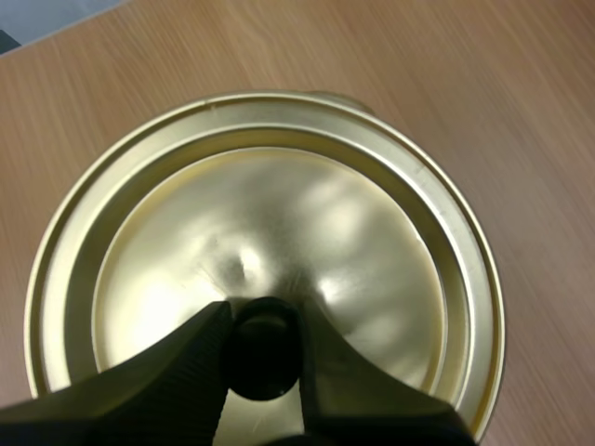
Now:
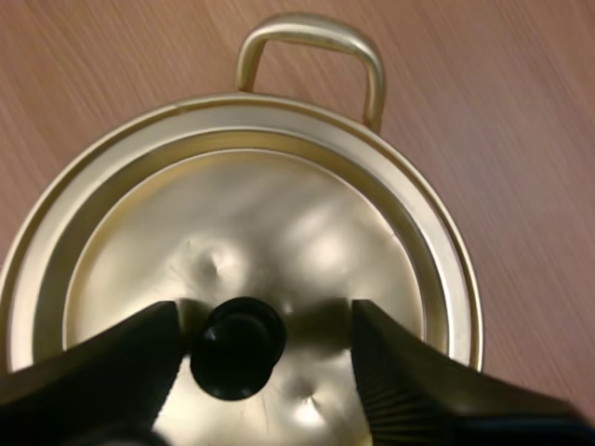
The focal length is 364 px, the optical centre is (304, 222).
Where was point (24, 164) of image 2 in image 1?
hidden
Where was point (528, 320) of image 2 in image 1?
[516, 321]
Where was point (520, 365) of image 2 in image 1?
[512, 363]
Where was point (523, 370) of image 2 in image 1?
[516, 367]
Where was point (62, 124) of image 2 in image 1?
hidden
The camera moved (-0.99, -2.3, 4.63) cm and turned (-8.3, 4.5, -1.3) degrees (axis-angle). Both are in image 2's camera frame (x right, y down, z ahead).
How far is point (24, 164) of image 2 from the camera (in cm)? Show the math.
Same point in image 1: hidden, so can't triangulate
Depth by eye ≈ 20.4 cm
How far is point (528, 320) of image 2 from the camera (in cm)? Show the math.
Same point in image 1: (516, 321)
Lens distortion: small
Corrected for the turn = (516, 321) rotated by (8.3, -4.5, 1.3) degrees = (473, 267)
Parallax in x = 473 − 528 = -55 px
Pixels from centre = 473 − 304 = 169 px
Depth = (focal length × move right − pixels from centre × move ahead) / parallax = (364 × (-0.99) − 169 × 4.63) / (-55) = (-360.36 − 782.47) / (-55) = -1142.83 / (-55) = 20.8 cm
